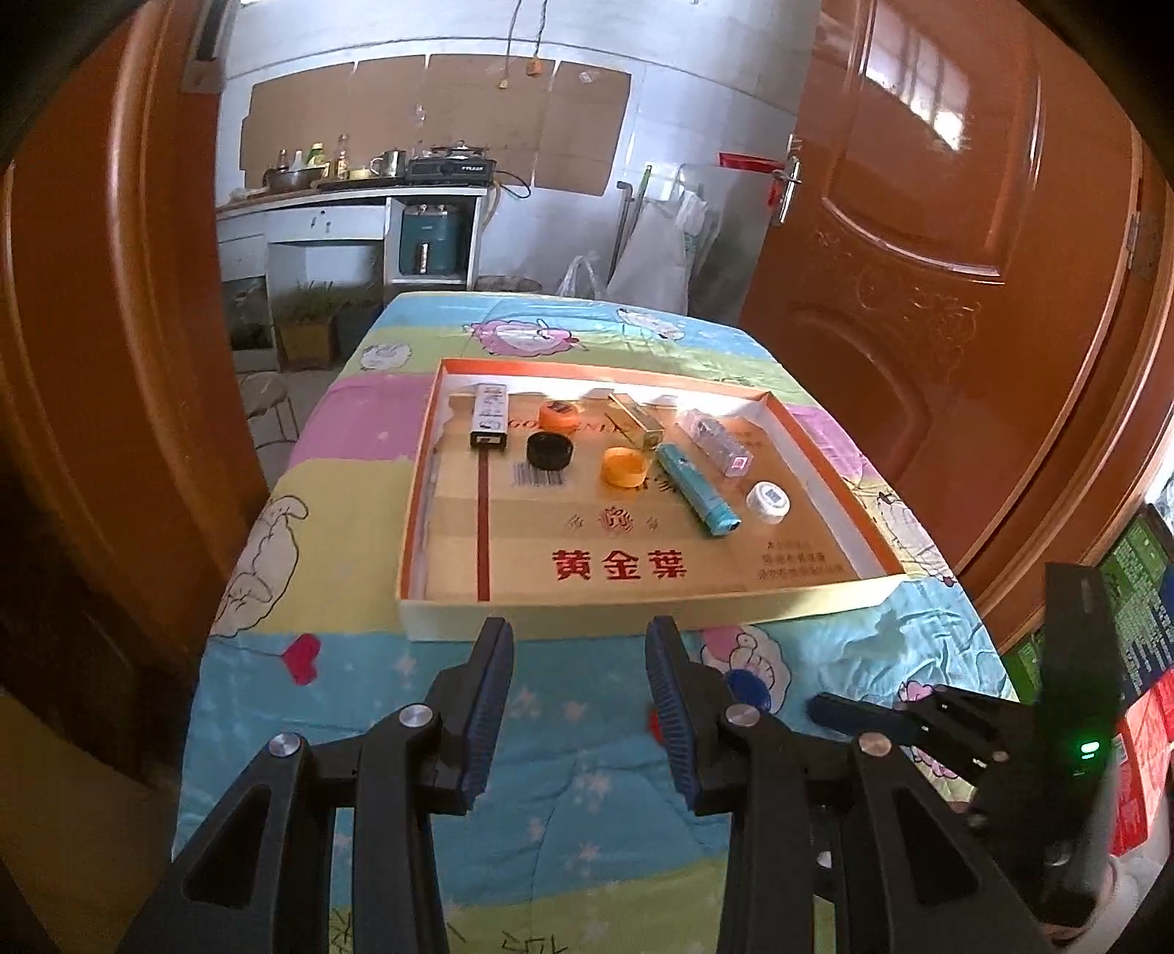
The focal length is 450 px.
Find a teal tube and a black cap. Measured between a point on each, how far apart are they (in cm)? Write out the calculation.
Teal tube: pixel (690, 481), depth ≈ 28.9 cm
Black cap: pixel (548, 452), depth ≈ 28.5 cm
Difference across the image ≈ 9.4 cm
Depth difference = 28.9 - 28.5 = 0.4 cm
Distance = √(difference across the image² + depth difference²) = √(9.4² + 0.4²) = 9.4 cm
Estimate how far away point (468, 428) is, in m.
0.309
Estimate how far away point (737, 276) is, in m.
1.397
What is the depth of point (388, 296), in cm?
146.3
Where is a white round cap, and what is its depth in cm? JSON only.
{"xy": [768, 498], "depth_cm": 29.4}
